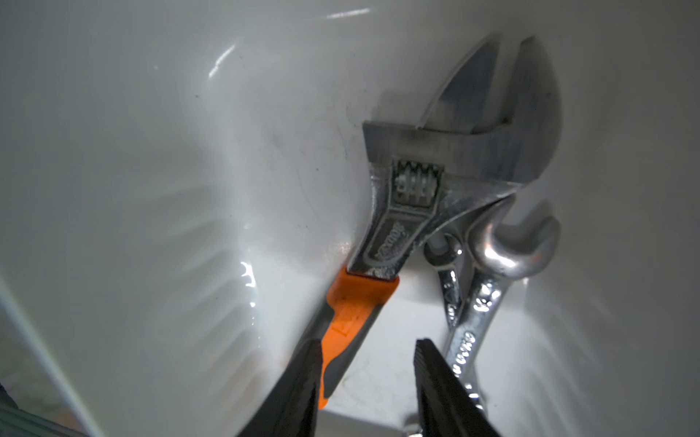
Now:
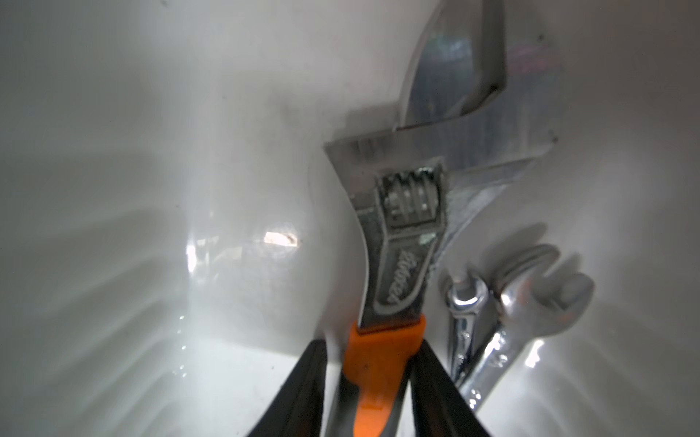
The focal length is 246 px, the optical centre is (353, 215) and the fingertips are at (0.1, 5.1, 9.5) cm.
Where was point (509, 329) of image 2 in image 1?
[487, 275]
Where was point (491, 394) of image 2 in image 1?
[486, 335]
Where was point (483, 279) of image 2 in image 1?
[456, 235]
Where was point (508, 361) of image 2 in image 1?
[495, 302]
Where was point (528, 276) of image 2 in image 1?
[493, 227]
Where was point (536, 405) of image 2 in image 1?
[532, 341]
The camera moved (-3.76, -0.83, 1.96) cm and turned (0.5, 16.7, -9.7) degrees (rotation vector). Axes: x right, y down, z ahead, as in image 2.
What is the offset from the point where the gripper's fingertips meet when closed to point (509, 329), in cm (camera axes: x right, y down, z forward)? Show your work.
Match in image 1: (487, 275)
Lens distortion: small
With the camera's turn undone = (487, 275) rotated by (-0.5, -16.7, 9.7) degrees = (395, 285)
Parallax in x = 395 - 509 = -114 px
Pixels from centre = 395 - 353 = 42 px
Depth = (focal length · move right - pixels from centre · move ahead) / parallax = (246 · (-3.76) - 42 · 1.96) / (-114) = (-924.96 - 82.32) / (-114) = -1007.28 / (-114) = 8.8 cm
Right of the camera ≈ 5.6 cm
Down from the camera ≈ 3.8 cm
Offset = (right, down, depth) - fingertips = (5.6, 3.8, 8.8) - (0.1, 5.1, 9.5) = (5.5, -1.3, -0.7) cm
Between the fingers? no
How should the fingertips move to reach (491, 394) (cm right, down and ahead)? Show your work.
Match in image 1: (486, 335)
Lens distortion: small
With the camera's turn undone = (486, 335) rotated by (-0.5, -16.7, 9.7) degrees = (385, 340)
Parallax in x = 385 - 491 = -106 px
Pixels from centre = 385 - 353 = 32 px
Depth = (focal length · move right - pixels from centre · move ahead) / parallax = (246 · (-3.76) - 32 · 1.96) / (-106) = (-924.96 - 62.72) / (-106) = -987.68 / (-106) = 9.3 cm
Right of the camera ≈ 5.2 cm
Down from the camera ≈ 6.4 cm
Offset = (right, down, depth) - fingertips = (5.2, 6.4, 9.3) - (0.1, 5.1, 9.5) = (5.1, 1.3, -0.2) cm
Between the fingers? no
